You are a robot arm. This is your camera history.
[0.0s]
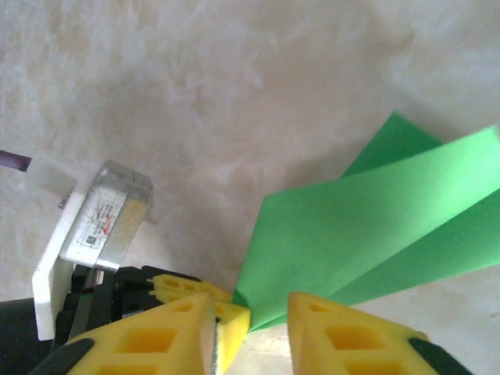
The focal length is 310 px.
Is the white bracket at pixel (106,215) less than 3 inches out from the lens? no
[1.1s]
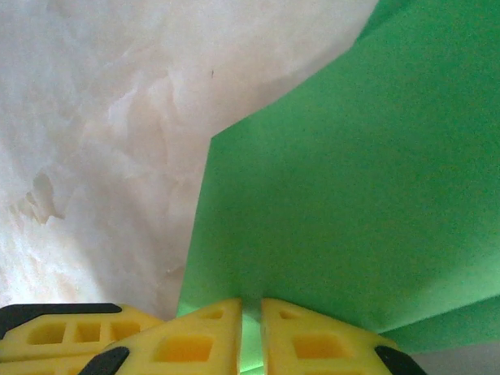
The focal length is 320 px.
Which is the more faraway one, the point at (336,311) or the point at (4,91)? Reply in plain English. Comparing the point at (336,311) with the point at (4,91), the object at greater depth is the point at (4,91).
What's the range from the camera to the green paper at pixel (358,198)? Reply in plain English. The green paper at pixel (358,198) appears at a camera distance of 2.7 inches.
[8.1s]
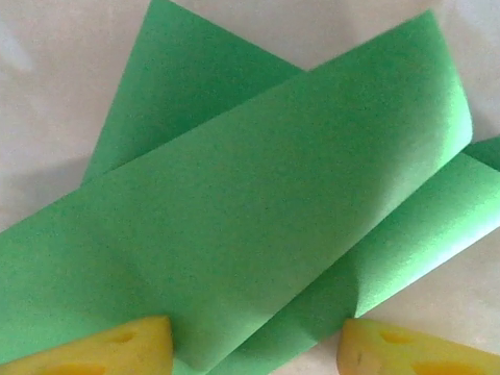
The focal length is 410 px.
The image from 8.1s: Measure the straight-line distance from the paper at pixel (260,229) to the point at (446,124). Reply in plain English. The straight-line distance between the paper at pixel (260,229) and the point at (446,124) is 1.5 inches.
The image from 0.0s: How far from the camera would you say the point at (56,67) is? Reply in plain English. The camera sees the point at (56,67) at a depth of 14.1 inches.
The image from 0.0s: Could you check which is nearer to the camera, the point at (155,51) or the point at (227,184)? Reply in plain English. Out of the point at (155,51) and the point at (227,184), closest to the camera is the point at (227,184).
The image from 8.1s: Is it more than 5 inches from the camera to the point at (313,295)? no
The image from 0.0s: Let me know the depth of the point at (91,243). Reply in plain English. The range from the camera to the point at (91,243) is 5.1 inches.
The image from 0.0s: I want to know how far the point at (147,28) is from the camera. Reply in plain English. The point at (147,28) sits 10.3 inches from the camera.
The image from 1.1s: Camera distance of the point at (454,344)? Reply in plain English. In camera coordinates, the point at (454,344) has a depth of 2.5 inches.
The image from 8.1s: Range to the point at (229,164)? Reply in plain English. The depth of the point at (229,164) is 3.1 inches.
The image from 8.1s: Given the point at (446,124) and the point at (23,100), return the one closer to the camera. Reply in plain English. Measured from the camera, the closer of the point at (446,124) and the point at (23,100) is the point at (446,124).
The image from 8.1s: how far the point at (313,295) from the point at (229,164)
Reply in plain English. The straight-line distance between the point at (313,295) and the point at (229,164) is 1.3 inches.
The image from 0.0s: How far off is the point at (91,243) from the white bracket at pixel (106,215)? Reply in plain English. The 3D distance between the white bracket at pixel (106,215) and the point at (91,243) comes to 0.5 inches.
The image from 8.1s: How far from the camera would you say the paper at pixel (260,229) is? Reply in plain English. The distance between the lens and the paper at pixel (260,229) is 3.1 inches.
